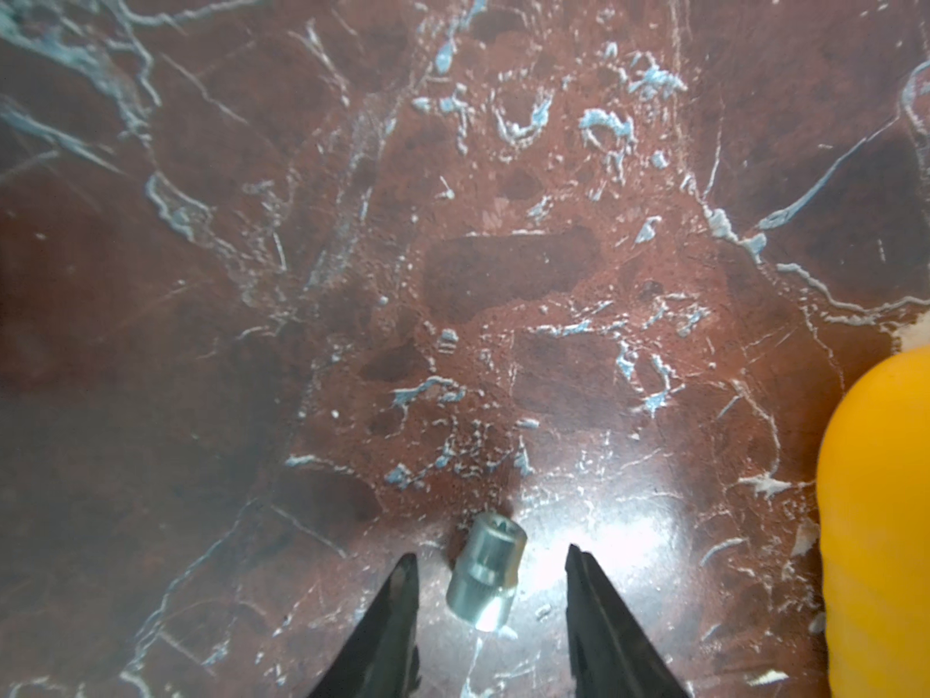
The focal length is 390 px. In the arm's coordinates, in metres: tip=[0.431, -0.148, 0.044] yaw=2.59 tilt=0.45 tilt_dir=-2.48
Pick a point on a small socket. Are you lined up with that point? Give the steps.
Small socket: at (487, 572)
Going straight down, the gripper lands at: (488, 544)
Error right in the image ~ -0.001 m
Error up in the image ~ -0.006 m
Image right, in the arm's axes = (cos(yaw), sin(yaw)) = (cos(2.59), sin(2.59)) = (-0.852, 0.524)
Image up, in the arm's axes = (-sin(yaw), cos(yaw)) = (-0.524, -0.852)
Move = error right * image right + error up * image up = -0.001 * (-0.852, 0.524) + (-0.006) * (-0.524, -0.852) = (0.004, 0.005) m
New position = tip + move = (0.431, -0.148) + (0.004, 0.005) = (0.435, -0.143) m
Length of the move = sqrt(0.004**2 + 0.005**2) = 0.006 m
Lined up (within 0.02 m)? 0.006 < 0.02, so yes
